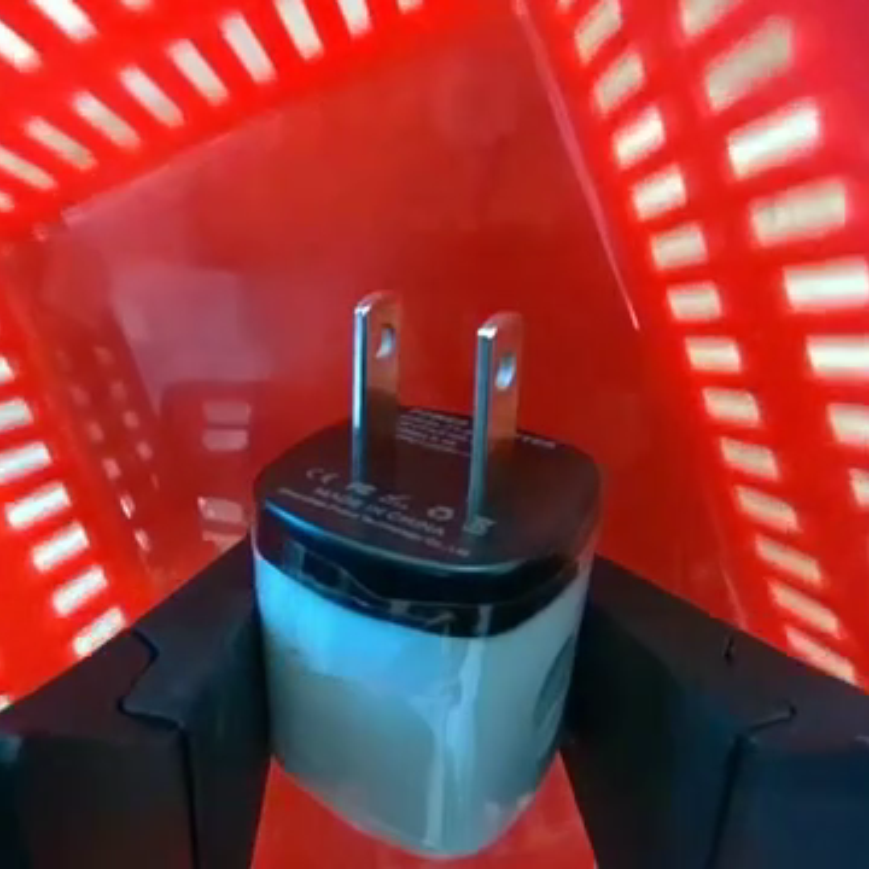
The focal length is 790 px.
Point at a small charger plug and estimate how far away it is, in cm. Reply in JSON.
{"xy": [428, 505], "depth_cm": 7.8}
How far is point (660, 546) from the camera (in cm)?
12.1
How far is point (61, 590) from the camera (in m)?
0.120
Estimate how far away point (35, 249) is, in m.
0.127
